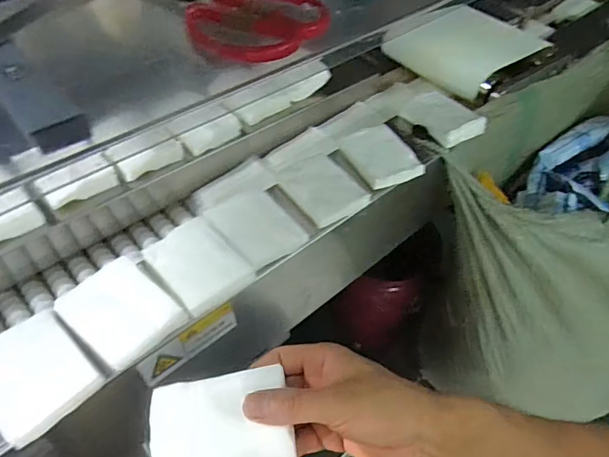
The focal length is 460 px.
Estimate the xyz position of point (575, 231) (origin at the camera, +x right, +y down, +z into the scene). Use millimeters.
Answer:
(418, 5, 691)

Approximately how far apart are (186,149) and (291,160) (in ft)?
0.446

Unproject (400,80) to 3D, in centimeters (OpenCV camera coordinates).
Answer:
(16.4, -25.3, 79.4)

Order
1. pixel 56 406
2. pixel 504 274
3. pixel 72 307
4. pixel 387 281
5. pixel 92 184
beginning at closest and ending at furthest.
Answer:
pixel 56 406 < pixel 72 307 < pixel 92 184 < pixel 504 274 < pixel 387 281

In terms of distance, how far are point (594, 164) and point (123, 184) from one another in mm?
879

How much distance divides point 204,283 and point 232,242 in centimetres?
5.4

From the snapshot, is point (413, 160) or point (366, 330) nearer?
point (413, 160)

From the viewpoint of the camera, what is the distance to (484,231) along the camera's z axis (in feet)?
2.189

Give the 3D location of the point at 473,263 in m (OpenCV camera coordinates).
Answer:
(0.272, 0.057, 0.730)

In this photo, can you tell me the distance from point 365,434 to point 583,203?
73.2 cm

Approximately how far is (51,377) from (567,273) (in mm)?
711

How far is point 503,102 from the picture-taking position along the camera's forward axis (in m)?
0.672

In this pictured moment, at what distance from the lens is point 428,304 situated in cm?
112.1

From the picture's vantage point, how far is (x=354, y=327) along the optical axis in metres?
1.272

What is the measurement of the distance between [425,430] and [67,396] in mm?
283

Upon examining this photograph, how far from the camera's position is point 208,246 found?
481 mm

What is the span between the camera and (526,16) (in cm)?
82.3

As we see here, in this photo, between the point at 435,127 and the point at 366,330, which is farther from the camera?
the point at 366,330

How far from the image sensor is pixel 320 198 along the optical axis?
0.519m

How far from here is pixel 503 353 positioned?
845 millimetres

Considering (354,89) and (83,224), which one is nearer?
(83,224)

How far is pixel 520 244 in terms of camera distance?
67.6 cm

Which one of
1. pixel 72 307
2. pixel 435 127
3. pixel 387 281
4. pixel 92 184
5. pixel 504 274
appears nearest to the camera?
pixel 72 307
